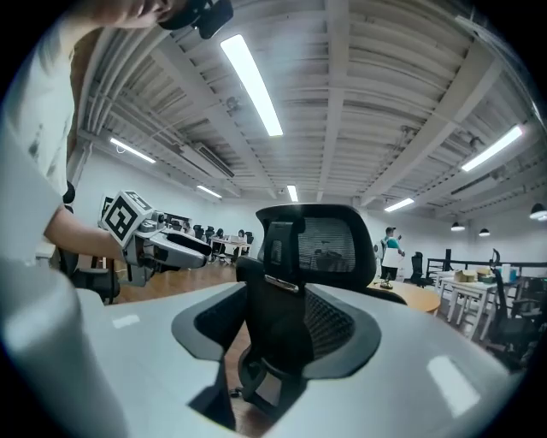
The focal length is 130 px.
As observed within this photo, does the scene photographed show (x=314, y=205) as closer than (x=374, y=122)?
Yes

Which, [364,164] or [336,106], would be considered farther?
[364,164]

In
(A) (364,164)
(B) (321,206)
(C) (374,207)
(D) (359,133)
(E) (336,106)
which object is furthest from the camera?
(C) (374,207)

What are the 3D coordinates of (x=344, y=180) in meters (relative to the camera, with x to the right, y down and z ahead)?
(2.077, -1.148, 3.459)

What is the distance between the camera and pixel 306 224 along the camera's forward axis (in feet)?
0.892

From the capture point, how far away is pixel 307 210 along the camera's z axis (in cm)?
26.8

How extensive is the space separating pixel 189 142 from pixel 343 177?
13.360 ft

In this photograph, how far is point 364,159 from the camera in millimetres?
2389

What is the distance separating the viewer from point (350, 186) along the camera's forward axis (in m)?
3.797

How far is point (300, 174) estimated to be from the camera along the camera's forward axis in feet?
12.094

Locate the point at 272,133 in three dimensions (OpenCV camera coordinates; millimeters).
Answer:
(-29, -1112, 1511)

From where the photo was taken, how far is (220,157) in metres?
3.218

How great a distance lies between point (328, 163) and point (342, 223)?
271.7 centimetres

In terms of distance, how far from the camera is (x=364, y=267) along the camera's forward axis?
0.218 meters

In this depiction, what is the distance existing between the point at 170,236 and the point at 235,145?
2.628 meters

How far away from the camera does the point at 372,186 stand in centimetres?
325.2

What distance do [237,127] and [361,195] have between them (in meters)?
4.379
